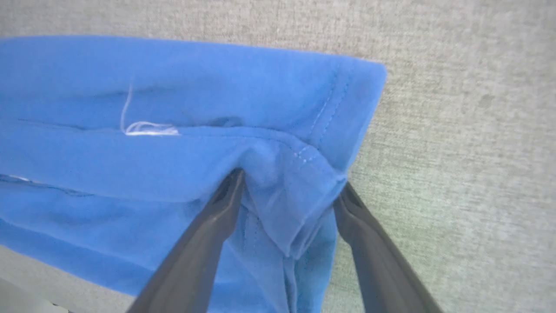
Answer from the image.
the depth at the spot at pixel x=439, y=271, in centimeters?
The depth is 9 cm.
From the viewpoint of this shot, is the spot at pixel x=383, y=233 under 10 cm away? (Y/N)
Y.
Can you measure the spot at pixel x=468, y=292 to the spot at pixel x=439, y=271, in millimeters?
Best guess: 17 mm.
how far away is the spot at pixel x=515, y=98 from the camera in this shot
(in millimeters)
I'd estimate 76 mm.
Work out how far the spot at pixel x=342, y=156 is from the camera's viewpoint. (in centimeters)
Its depth is about 9 cm.
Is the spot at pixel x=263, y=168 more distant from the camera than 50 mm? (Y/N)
Y.
